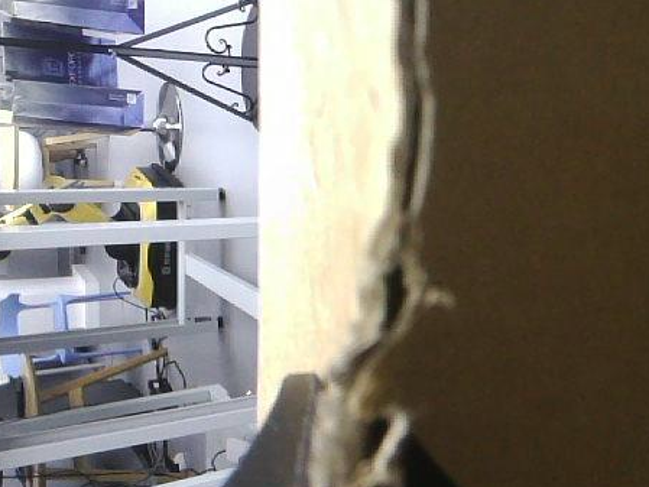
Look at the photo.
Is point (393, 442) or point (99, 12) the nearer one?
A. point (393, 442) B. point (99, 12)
A. point (393, 442)
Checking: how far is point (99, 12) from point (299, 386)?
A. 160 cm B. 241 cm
B. 241 cm
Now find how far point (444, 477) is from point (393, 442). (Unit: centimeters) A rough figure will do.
1 cm
